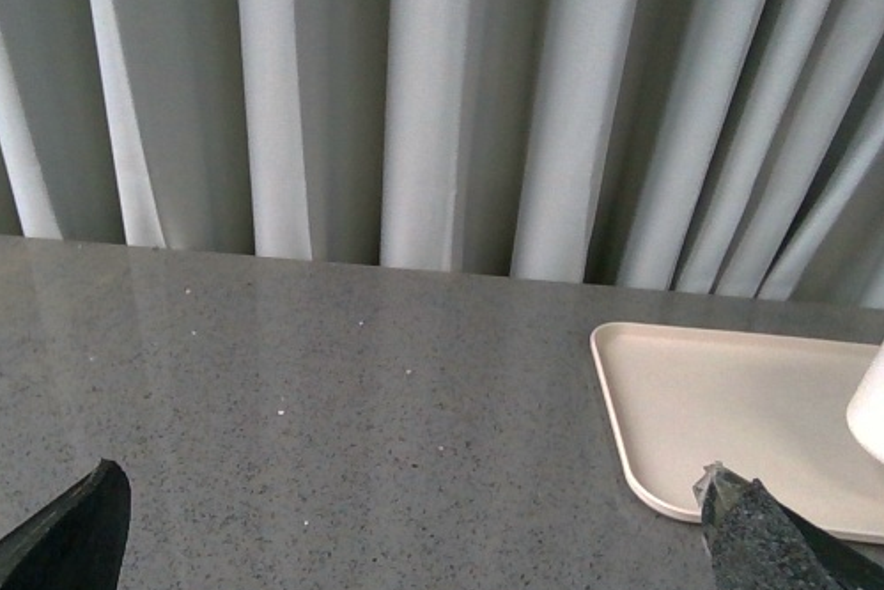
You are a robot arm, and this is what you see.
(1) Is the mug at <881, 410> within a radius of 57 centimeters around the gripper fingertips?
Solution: Yes.
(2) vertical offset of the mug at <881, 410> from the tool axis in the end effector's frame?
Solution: 16.3 centimeters down.
